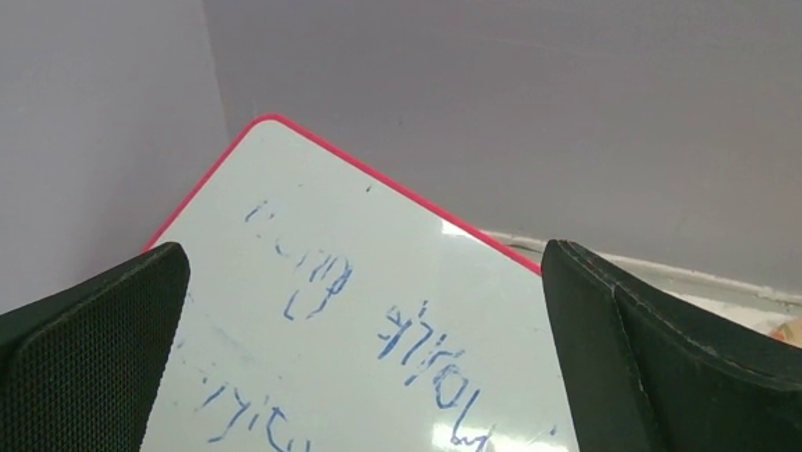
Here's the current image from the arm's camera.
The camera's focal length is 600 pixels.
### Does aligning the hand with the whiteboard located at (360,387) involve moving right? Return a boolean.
false

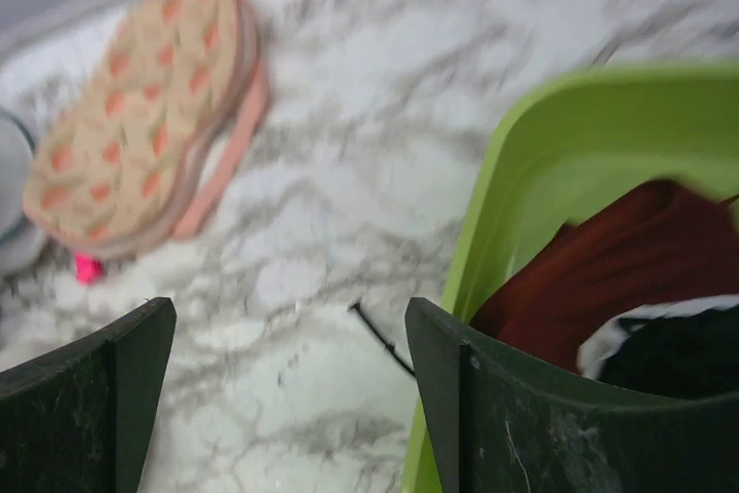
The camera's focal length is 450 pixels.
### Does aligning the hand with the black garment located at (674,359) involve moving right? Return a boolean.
true

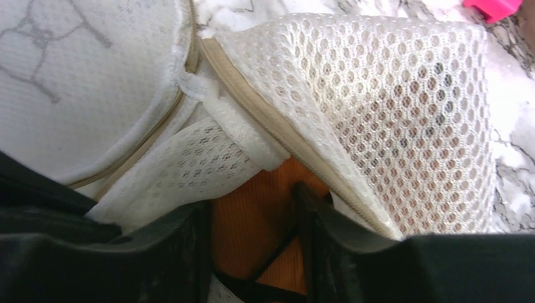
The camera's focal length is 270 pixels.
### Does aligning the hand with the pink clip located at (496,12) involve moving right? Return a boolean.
true

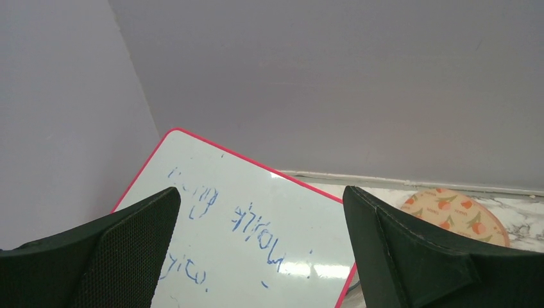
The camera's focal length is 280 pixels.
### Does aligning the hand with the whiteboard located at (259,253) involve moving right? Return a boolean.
false

